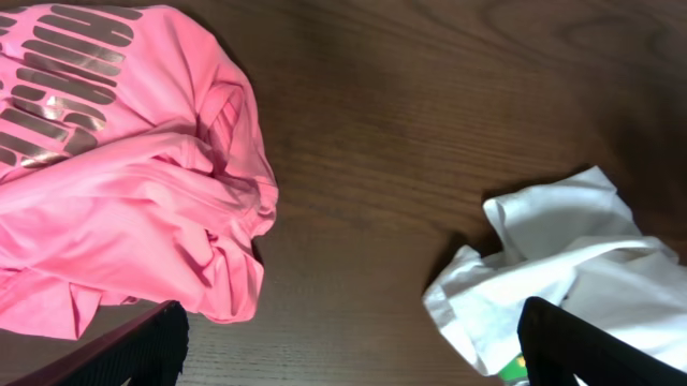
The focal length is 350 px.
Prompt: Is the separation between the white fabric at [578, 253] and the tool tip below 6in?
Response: no

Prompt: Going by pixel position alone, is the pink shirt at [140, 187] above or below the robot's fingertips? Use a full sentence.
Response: In the picture, the pink shirt at [140, 187] is above the robot's fingertips.

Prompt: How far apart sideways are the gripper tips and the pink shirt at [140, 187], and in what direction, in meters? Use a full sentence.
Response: The lateral move that lines the hand up with the pink shirt at [140, 187] is 0.139m left.

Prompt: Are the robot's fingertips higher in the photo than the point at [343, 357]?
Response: Yes.

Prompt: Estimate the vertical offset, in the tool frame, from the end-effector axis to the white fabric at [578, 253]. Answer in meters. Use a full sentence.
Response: The TCP, moving up or down in the tool frame to center on the white fabric at [578, 253], needs to go 0.117m down.

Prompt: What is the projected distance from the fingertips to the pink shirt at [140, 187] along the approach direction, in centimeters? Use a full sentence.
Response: The approach depth from the fingertips to the pink shirt at [140, 187] is about 14.2cm.

